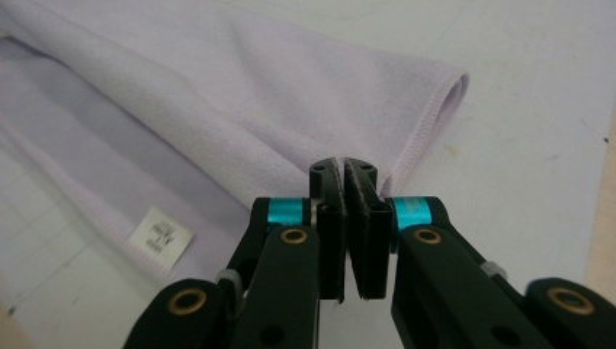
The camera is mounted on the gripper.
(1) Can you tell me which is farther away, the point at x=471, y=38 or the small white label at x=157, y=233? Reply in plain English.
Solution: Ranking the point at x=471, y=38 and the small white label at x=157, y=233 by depth, the farther comes out as the point at x=471, y=38.
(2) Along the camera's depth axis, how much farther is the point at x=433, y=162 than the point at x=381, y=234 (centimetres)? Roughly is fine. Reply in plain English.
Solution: Along the depth axis, the point at x=433, y=162 lies beyond the point at x=381, y=234 by 10 cm.
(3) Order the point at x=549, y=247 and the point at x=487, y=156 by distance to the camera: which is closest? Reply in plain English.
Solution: When the point at x=549, y=247 and the point at x=487, y=156 are compared by distance to the camera, the closer is the point at x=549, y=247.
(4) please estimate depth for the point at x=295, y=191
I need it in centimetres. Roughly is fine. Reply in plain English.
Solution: The point at x=295, y=191 sits 14 cm from the camera.
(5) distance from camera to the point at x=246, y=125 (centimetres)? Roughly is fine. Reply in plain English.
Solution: Relative to the camera, the point at x=246, y=125 sits at a depth of 17 cm.
